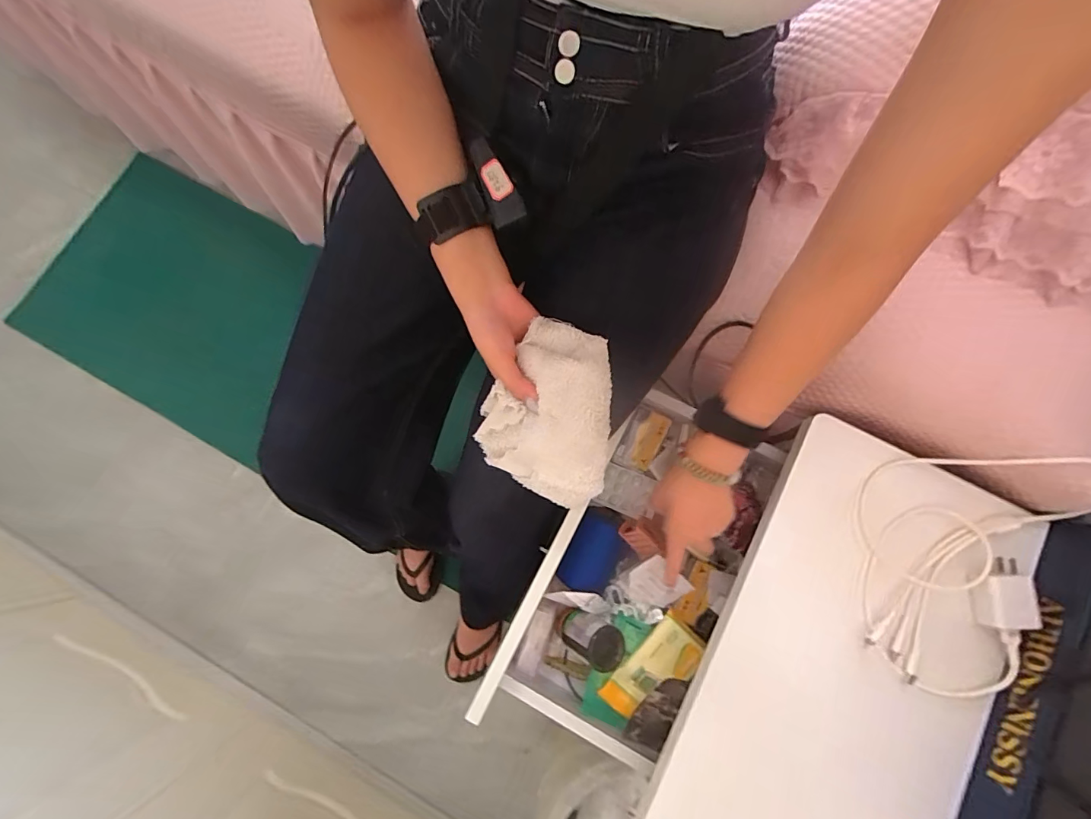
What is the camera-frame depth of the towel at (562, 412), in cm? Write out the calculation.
Opposite edges: (543, 317), (543, 498)
Actual size across the view: about 15.0 cm
Size in pixels = 498 - 317 = 181 px
Focal length: about 460 px
Depth = focal length * actual size / size in pixels = 460 * 15.0 / 181 = 38.1 cm
